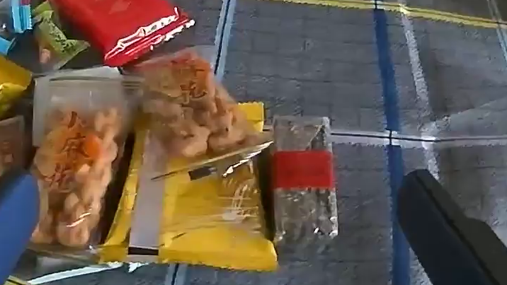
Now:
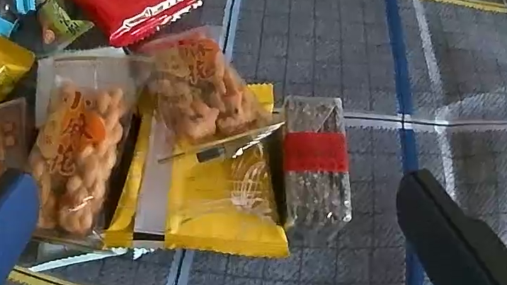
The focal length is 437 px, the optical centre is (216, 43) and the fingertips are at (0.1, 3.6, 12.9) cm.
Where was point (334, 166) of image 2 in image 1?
[321, 183]
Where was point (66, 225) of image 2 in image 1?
[64, 240]
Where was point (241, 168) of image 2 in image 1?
[231, 185]
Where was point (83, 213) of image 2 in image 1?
[80, 228]
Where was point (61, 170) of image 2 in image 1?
[59, 187]
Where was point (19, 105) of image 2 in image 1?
[17, 123]
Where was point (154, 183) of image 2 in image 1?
[147, 200]
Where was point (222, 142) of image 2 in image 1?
[213, 161]
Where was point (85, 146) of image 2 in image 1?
[81, 164]
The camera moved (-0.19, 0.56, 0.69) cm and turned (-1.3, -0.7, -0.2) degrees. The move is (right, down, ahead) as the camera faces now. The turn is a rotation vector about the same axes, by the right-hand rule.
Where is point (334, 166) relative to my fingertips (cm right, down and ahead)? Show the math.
In image 1: (321, 183)
Lens distortion: small
Without the rotation = (321, 183) rotated by (1.3, 0.7, 0.2) degrees = (325, 173)
Shift in x = 325 - 334 = -9 px, too small to triangulate
Estimated depth: about 17.1 cm
Right of the camera: about 4.9 cm
Down from the camera: about 5.1 cm
From the fingertips = (right, down, depth) - fingertips = (4.9, 5.1, 17.1) - (0.1, 3.6, 12.9) = (4.8, 1.5, 4.2) cm
Between the fingers? no
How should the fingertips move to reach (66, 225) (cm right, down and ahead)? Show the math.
In image 1: (64, 240)
Lens distortion: too large to triangulate
Estimated depth: about 16.0 cm
Right of the camera: about -6.1 cm
Down from the camera: about 7.4 cm
From the fingertips = (right, down, depth) - fingertips = (-6.1, 7.4, 16.0) - (0.1, 3.6, 12.9) = (-6.2, 3.8, 3.1) cm
Between the fingers? no
